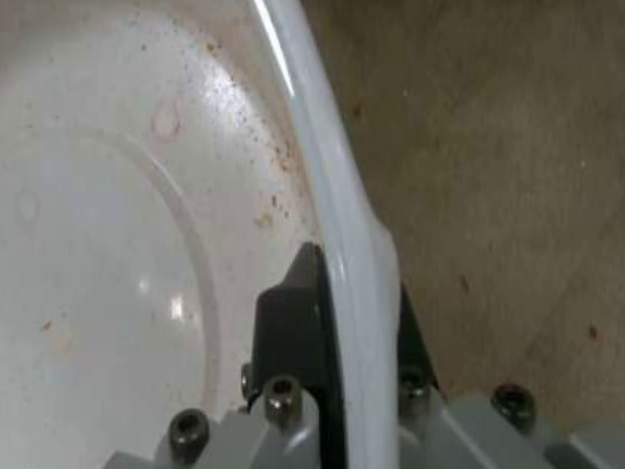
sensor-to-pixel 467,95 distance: 64.2 cm
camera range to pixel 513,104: 63.0 cm
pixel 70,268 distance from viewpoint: 18.7 cm
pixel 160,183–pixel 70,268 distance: 4.5 cm
